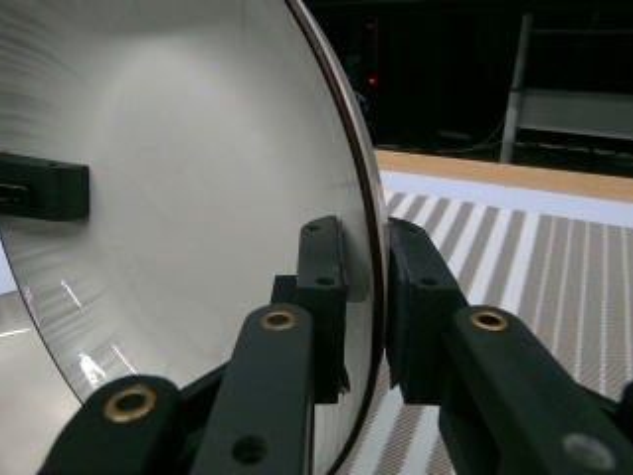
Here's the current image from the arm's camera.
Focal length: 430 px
**Question:** From this vantage point, how far off is point (242, 175)? Round it.
**Answer:** 6 inches

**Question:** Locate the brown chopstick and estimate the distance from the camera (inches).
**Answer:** no brown chopstick in view

**Question:** I need the actual distance from point (533, 329) to the plate at (180, 149), not the on-screen one. Round it.
**Answer:** 9 inches

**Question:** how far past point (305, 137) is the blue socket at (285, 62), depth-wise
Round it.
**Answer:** no blue socket visible

